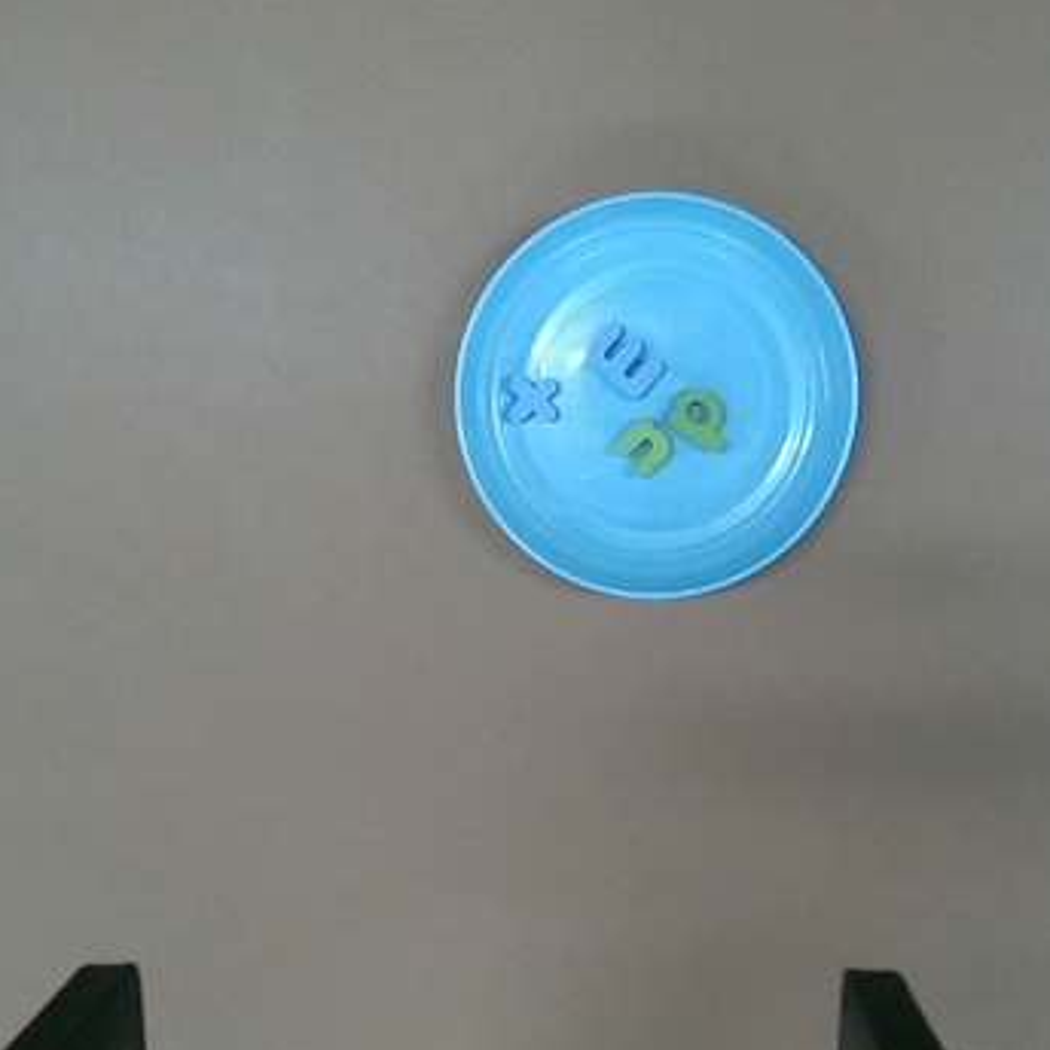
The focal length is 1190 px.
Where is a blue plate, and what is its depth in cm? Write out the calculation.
Location: (654, 380)
Endpoints: (656, 193), (656, 596)
Apparent size = 596 - 193 = 403 px
Actual size ≈ 19.9 cm
Distance from the camera = focal length * actual size / apparent size = 1190 * 19.9 / 403 = 58.8 cm
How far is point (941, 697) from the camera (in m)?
0.63
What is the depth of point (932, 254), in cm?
59.5
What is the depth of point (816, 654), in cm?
62.9
